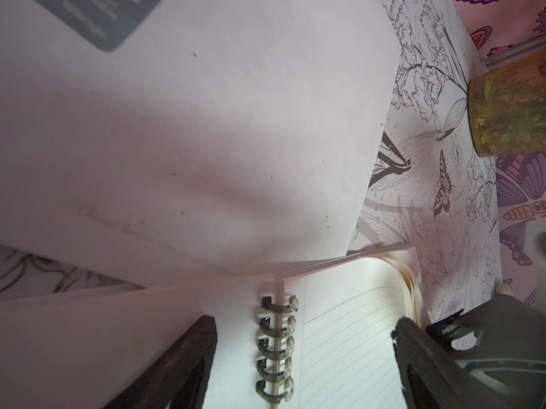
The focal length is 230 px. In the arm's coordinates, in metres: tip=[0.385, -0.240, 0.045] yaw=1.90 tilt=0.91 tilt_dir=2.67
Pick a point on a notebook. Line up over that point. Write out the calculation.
Notebook: pixel (86, 344)
Where the gripper would land: (274, 314)
Error right in the image ≈ -0.067 m
Error up in the image ≈ 0.006 m, ignoring height (the point only appears below the landing spot because of the viewpoint)
Image right, in the arm's axes = (cos(yaw), sin(yaw)) = (cos(1.90), sin(1.90)) = (-0.323, 0.946)
Image up, in the arm's axes = (-sin(yaw), cos(yaw)) = (-0.946, -0.323)
Move = error right × image right + error up × image up = -0.067 × (-0.323, 0.946) + 0.006 × (-0.946, -0.323) = (0.016, -0.065) m
New position = tip + move = (0.385, -0.240) + (0.016, -0.065) = (0.401, -0.305) m
Length of the move = √(0.016² + (-0.065)²) = 0.067 m
Lined up to begin with (within 0.02 m)? 0.067 ≥ 0.02, so no
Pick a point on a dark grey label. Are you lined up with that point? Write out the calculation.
Dark grey label: pixel (104, 20)
Where the gripper would land: (274, 314)
Error right in the image ≈ -0.070 m
Error up in the image ≈ 0.104 m
Image right, in the arm's axes = (cos(yaw), sin(yaw)) = (cos(1.90), sin(1.90)) = (-0.323, 0.946)
Image up, in the arm's axes = (-sin(yaw), cos(yaw)) = (-0.946, -0.323)
Move = error right × image right + error up × image up = -0.070 × (-0.323, 0.946) + 0.104 × (-0.946, -0.323) = (-0.076, -0.100) m
New position = tip + move = (0.385, -0.240) + (-0.076, -0.100) = (0.309, -0.340) m
Length of the move = √((-0.076)² + (-0.100)²) = 0.126 m
Lined up (within 0.02 m)? 0.126 ≥ 0.02, so no
